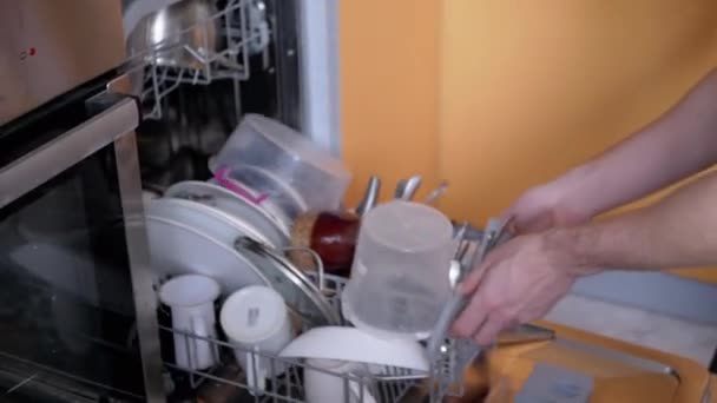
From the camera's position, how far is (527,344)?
1280 millimetres

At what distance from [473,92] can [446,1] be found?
168 mm

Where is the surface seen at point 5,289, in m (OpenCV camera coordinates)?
(-0.31, 0.08, 0.87)

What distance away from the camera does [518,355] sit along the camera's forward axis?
125 cm

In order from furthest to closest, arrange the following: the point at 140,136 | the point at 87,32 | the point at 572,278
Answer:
the point at 140,136 > the point at 572,278 > the point at 87,32

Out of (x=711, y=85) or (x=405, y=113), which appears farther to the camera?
(x=405, y=113)

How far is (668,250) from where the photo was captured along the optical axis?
3.04ft

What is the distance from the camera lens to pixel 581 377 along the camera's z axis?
123cm

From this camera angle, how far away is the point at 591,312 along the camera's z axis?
172cm

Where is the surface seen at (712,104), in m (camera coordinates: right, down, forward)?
(0.41, -0.11, 1.13)

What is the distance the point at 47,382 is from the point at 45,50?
0.34 metres

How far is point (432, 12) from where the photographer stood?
1673 mm

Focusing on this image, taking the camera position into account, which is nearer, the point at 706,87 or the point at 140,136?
the point at 706,87

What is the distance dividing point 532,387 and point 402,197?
0.29m

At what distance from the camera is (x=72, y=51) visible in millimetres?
835

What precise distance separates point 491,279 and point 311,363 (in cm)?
23

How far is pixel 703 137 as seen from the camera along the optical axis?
1141 millimetres

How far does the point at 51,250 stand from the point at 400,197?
1.73 feet

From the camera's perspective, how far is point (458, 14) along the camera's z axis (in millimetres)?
1689

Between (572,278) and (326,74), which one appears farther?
(326,74)

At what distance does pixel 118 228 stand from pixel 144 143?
17.2 inches

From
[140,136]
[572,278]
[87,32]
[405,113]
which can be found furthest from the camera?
[405,113]

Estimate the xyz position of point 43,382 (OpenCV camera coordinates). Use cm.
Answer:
(-30, 17, 94)
